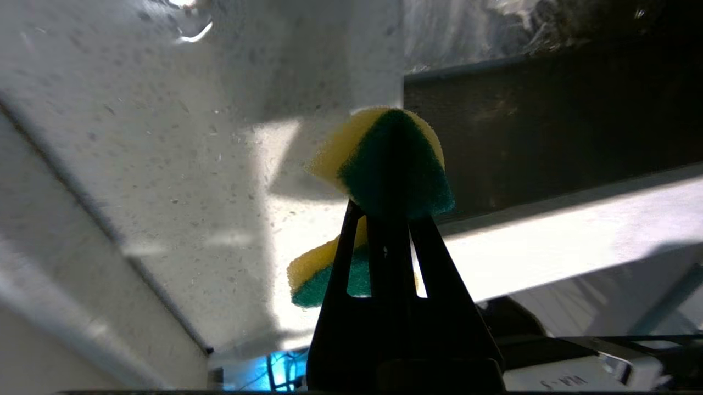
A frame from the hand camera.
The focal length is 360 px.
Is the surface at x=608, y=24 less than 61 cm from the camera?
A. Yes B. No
A
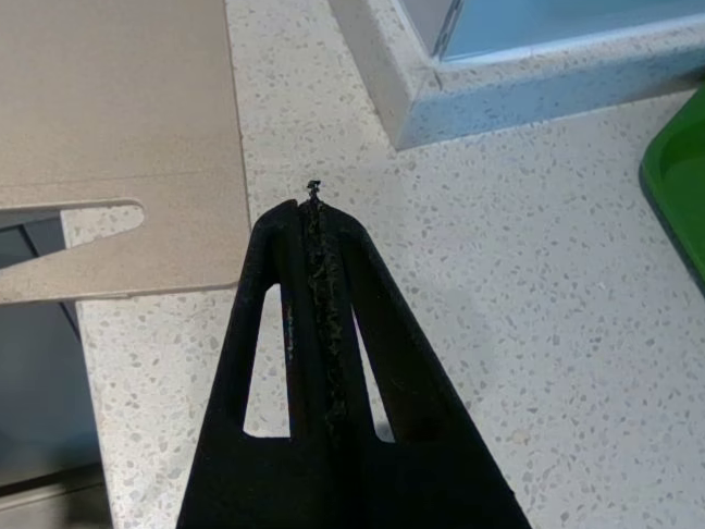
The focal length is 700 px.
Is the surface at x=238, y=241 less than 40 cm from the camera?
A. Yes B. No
A
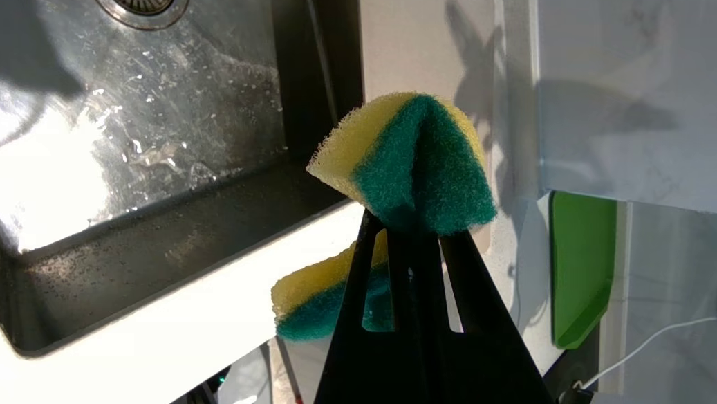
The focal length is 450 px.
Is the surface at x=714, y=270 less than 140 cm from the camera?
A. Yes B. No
A
